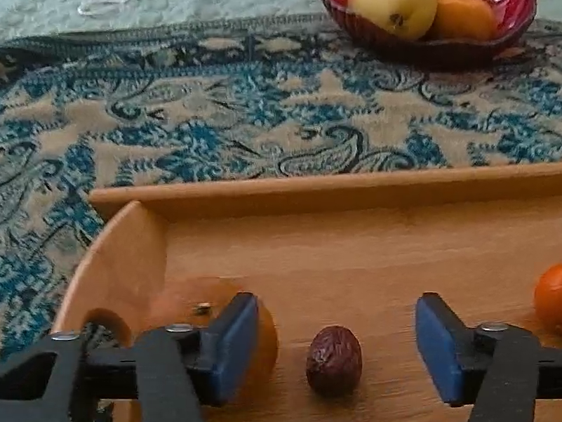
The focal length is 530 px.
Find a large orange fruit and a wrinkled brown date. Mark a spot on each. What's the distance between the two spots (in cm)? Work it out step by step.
Large orange fruit: at (196, 307), depth ≈ 17.4 cm
Wrinkled brown date: at (333, 360), depth ≈ 19.4 cm
Difference across the image ≈ 5.4 cm
Depth difference = 19.4 - 17.4 = 2.0 cm
Total distance = √(difference across the image² + depth difference²) = √(5.4² + 2.0²) = 5.8 cm
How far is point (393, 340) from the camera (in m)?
0.22
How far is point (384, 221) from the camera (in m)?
0.28
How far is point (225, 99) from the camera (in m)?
0.39
